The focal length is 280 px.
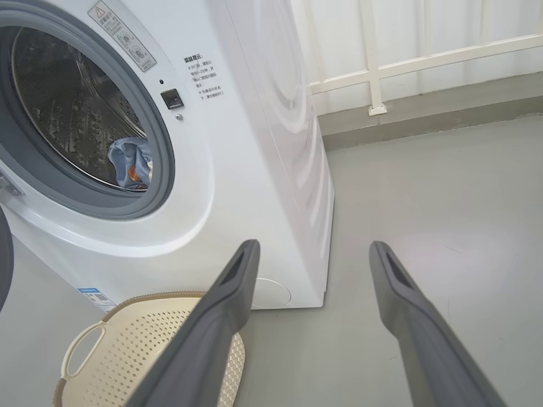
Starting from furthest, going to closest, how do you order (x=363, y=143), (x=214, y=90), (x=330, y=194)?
(x=363, y=143) > (x=330, y=194) > (x=214, y=90)

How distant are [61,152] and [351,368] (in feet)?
2.06

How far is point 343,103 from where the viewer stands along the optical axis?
108.1cm

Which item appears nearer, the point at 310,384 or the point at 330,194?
the point at 310,384

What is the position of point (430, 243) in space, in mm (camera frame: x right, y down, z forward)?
(350, 88, 566)

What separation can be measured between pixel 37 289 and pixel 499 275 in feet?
4.23

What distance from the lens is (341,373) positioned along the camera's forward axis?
423 mm

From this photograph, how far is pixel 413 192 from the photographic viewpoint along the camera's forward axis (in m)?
0.73

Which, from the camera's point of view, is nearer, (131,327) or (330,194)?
(131,327)

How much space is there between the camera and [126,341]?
569mm

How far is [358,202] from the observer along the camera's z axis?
766 mm

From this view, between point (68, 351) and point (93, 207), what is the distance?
247 millimetres

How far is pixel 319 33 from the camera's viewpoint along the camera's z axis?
0.95 m

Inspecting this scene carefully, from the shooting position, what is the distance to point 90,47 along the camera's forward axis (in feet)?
1.07

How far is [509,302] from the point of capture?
405 millimetres

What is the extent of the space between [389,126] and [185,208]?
0.81 m

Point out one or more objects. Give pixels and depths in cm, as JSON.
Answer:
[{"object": "white railing", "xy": [453, 53], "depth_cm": 88.4}]

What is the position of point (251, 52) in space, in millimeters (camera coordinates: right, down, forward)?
(-23, -188, 345)
